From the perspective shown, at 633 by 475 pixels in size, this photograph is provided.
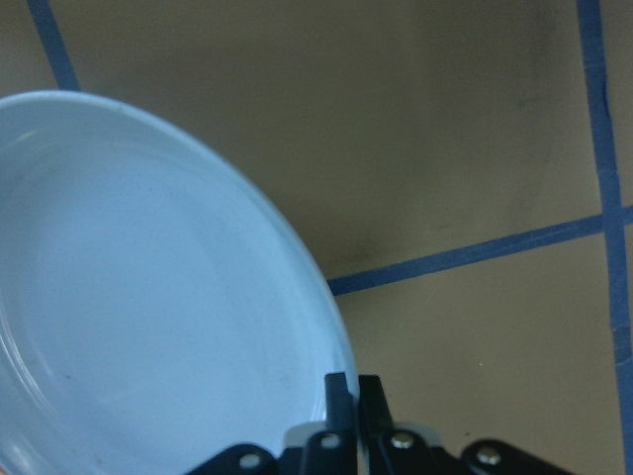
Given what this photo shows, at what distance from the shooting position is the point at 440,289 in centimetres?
24.5

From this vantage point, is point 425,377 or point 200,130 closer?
point 200,130

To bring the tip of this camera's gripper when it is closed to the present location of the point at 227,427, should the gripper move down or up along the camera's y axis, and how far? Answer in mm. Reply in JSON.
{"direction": "down", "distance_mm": 34}

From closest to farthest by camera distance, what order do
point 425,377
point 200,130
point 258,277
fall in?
point 258,277, point 200,130, point 425,377

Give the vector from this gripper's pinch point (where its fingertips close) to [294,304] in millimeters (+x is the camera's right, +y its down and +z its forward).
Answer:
(-22, -29, 34)

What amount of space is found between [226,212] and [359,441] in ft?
0.355

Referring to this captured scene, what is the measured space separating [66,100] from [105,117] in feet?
0.045

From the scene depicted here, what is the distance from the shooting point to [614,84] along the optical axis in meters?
0.216

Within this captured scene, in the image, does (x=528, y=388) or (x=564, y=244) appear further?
(x=528, y=388)

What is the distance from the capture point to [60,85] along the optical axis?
22.0cm

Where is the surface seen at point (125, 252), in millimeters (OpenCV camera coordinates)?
(-88, 7, 210)

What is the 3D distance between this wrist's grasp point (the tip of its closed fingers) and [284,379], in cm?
5.1

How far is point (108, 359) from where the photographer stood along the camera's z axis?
23.0 cm

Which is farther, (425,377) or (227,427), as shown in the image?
(425,377)

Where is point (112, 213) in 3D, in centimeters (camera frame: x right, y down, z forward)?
(-9.0, -1.1, 20.0)

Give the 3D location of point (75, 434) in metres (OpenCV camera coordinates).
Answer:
(-0.121, 0.099, 0.229)

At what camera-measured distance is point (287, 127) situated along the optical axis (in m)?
0.224

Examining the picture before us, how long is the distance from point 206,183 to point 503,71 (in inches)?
5.77

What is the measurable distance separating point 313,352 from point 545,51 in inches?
6.82

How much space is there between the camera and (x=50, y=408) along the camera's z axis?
0.745 feet

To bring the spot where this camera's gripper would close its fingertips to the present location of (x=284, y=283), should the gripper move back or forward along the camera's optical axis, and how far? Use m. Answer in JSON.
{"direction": "forward", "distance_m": 0.036}

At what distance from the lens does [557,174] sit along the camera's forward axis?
0.228 meters

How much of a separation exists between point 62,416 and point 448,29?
264 mm

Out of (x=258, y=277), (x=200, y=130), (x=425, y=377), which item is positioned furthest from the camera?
(x=425, y=377)

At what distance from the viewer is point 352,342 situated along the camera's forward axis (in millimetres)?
254

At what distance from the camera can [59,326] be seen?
22.2 centimetres

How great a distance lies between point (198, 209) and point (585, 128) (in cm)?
18.7
